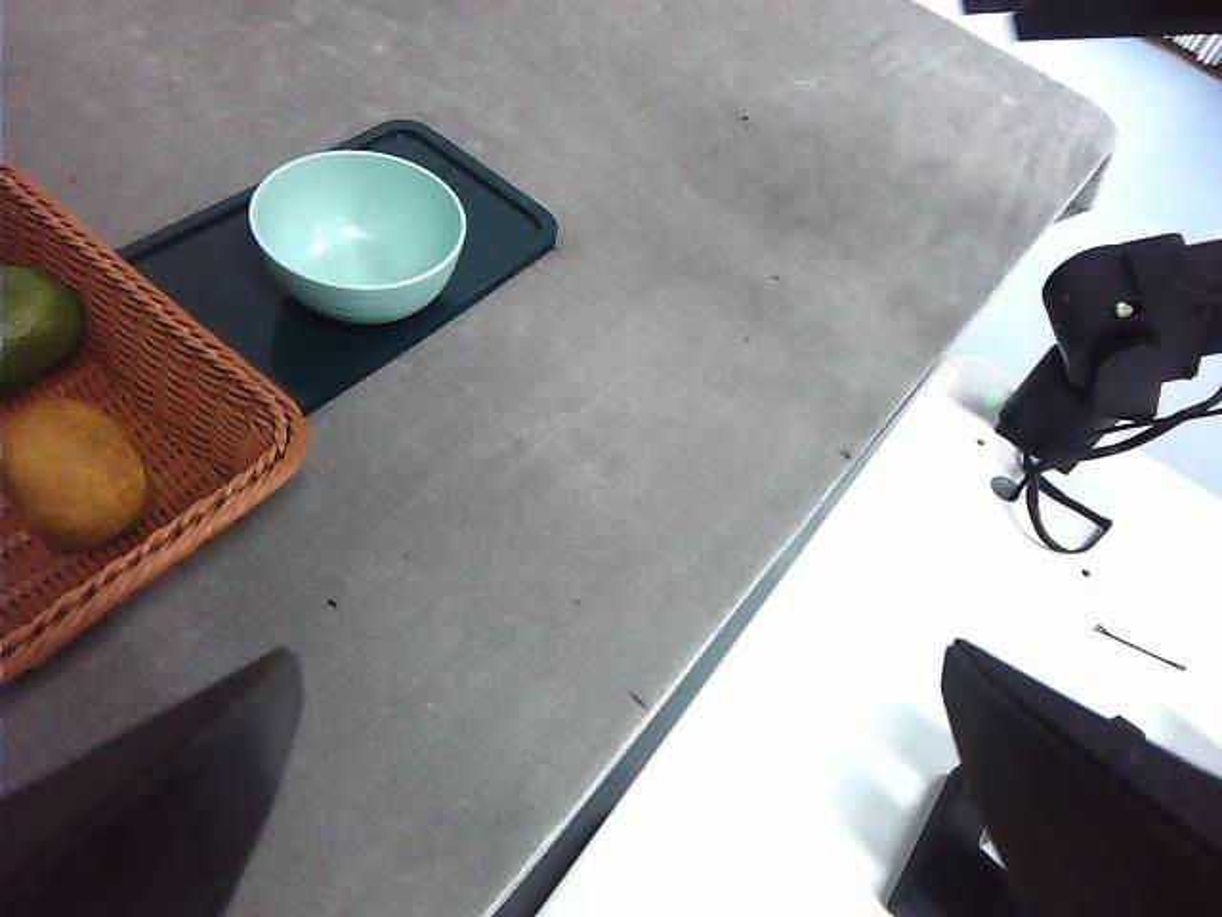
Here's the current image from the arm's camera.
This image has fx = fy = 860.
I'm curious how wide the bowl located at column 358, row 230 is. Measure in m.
0.117m

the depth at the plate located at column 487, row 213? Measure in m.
0.615m

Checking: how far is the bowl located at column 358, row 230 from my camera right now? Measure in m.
0.559m

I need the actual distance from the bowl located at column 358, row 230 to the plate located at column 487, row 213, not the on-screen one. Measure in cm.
9.7cm

